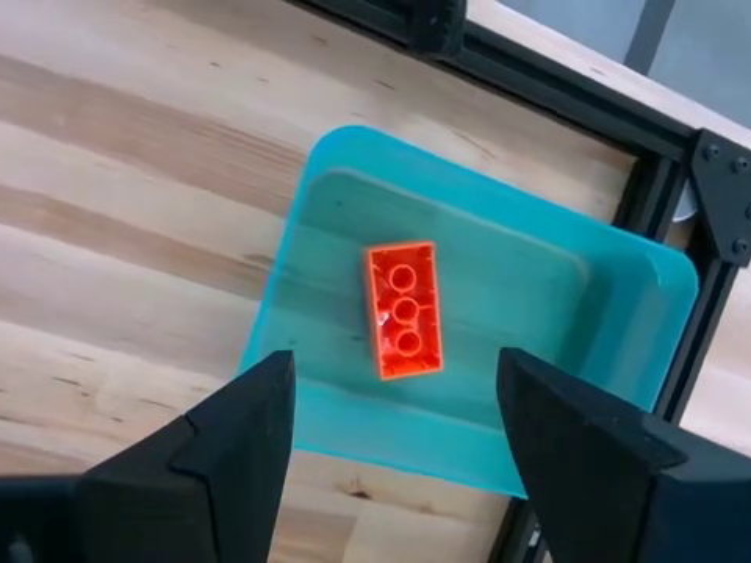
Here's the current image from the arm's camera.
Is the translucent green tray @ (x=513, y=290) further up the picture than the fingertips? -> Yes
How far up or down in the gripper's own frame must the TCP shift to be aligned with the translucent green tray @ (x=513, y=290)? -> Down: 4.8 cm
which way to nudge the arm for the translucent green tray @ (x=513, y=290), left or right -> Right
